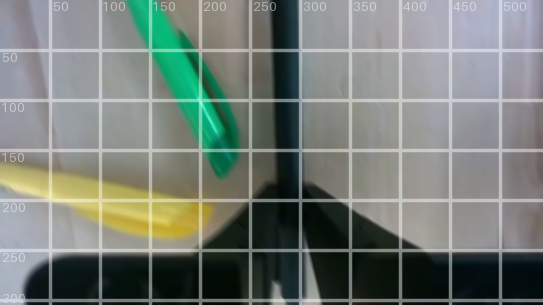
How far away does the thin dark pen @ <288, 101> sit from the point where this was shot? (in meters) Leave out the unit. 0.096
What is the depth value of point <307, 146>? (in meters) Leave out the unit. 0.104
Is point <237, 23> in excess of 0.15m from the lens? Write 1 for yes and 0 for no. 0
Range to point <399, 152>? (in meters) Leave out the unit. 0.103
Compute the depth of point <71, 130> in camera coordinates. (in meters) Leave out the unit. 0.105
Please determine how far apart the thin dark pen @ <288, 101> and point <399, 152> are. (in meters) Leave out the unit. 0.046
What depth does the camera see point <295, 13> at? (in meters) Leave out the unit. 0.093
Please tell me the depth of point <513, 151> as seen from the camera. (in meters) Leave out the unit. 0.102
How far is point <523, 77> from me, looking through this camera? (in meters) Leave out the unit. 0.098
